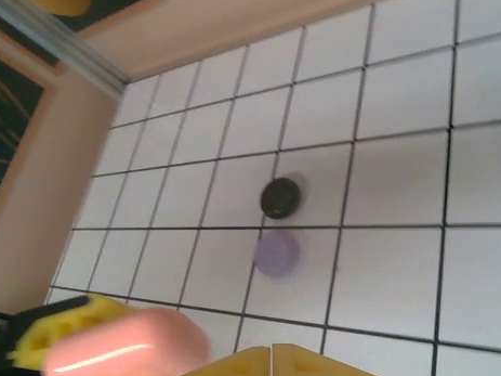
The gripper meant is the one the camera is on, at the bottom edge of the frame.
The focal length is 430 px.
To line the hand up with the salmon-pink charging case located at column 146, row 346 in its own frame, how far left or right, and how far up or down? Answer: Left by 4.3 centimeters, then down by 3.7 centimeters.
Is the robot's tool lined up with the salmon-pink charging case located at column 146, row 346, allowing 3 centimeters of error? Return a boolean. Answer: false
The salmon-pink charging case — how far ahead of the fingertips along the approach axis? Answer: Approximately 4.4 centimeters.
